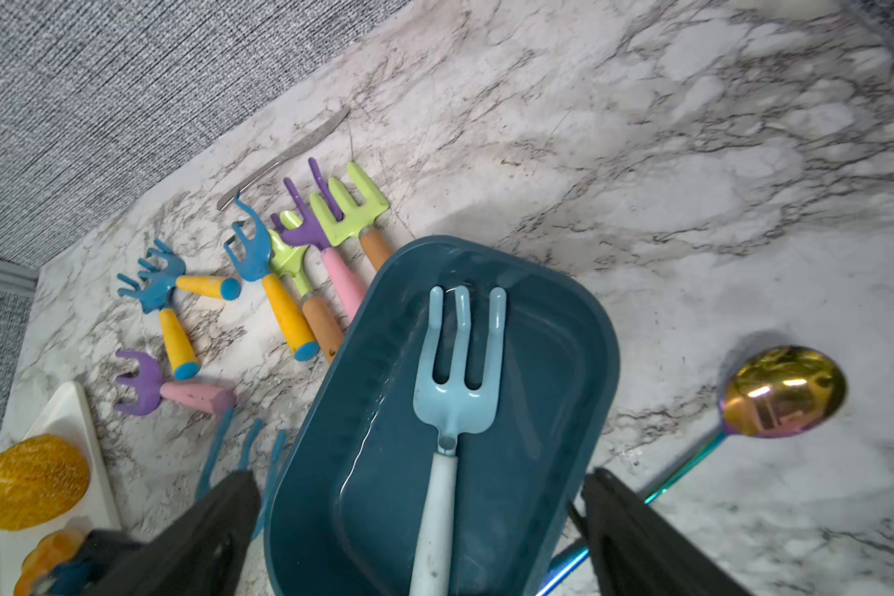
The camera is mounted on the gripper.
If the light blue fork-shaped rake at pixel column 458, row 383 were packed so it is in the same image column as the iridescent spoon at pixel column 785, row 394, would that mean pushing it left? No
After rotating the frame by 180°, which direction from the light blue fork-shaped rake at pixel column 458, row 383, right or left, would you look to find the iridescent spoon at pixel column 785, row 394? Left
